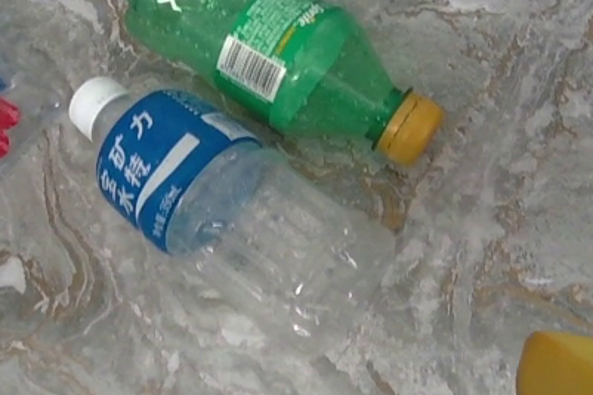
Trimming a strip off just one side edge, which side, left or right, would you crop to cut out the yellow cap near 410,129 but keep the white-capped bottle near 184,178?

right

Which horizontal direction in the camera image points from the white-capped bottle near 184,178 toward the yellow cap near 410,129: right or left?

right

